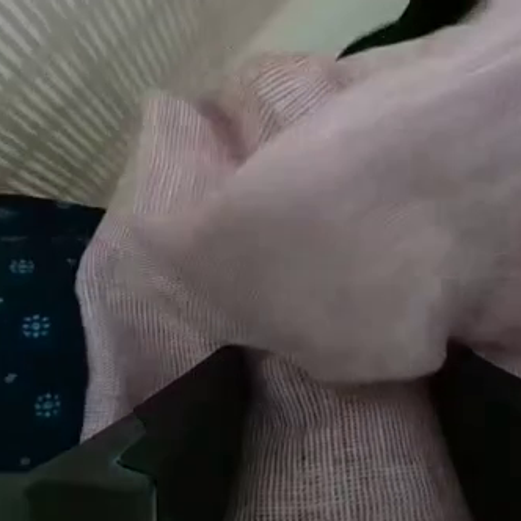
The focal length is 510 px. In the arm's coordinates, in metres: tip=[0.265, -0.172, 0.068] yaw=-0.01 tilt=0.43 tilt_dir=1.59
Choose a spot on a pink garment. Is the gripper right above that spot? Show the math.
Pink garment: at (316, 339)
Where the gripper would land: (339, 372)
Offset right in the picture ~ -0.005 m
Offset up in the picture ~ 0.007 m
Picture right, in the arm's axes = (cos(yaw), sin(yaw)) = (cos(-0.01), sin(-0.01)) = (1.000, -0.010)
Picture up, in the arm's axes = (-sin(yaw), cos(yaw)) = (0.010, 1.000)
Move = offset right * picture right + offset up * picture up = -0.005 * (1.000, -0.010) + 0.007 * (0.010, 1.000) = (-0.005, 0.007) m
New position = tip + move = (0.265, -0.172) + (-0.005, 0.007) = (0.260, -0.165) m
Distance to move = sqrt((-0.005)**2 + 0.007**2) = 0.009 m
Lined up (within 0.02 m)? 0.009 < 0.02, so yes
